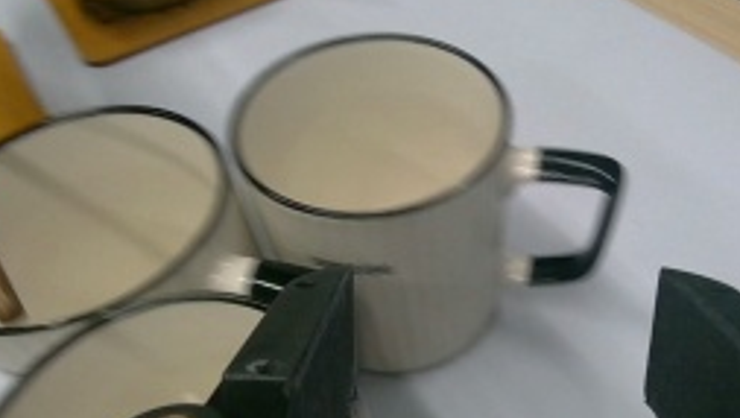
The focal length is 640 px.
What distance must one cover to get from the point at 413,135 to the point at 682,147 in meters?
0.15

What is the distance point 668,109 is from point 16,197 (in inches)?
11.66

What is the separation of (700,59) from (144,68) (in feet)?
1.07

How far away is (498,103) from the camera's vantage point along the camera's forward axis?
0.654 ft

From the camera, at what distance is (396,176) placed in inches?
10.32

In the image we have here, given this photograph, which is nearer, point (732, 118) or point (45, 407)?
point (45, 407)

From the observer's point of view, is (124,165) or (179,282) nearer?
(179,282)

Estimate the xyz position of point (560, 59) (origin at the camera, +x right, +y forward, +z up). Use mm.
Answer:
(110, 365, 86)

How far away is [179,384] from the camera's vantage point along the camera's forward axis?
0.574 feet

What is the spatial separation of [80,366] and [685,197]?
256 millimetres

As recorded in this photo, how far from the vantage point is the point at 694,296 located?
3.29 inches

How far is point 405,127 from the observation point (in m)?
0.25

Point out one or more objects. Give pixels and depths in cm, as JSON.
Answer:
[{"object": "back mug", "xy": [370, 194], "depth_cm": 26.7}]

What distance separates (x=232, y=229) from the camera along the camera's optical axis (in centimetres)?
18.7

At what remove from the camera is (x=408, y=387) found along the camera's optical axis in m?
0.24

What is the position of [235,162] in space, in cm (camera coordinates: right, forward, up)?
(-3.9, 19.4, 1.3)

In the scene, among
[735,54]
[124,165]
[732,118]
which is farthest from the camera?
[735,54]

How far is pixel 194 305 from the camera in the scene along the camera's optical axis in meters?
0.16
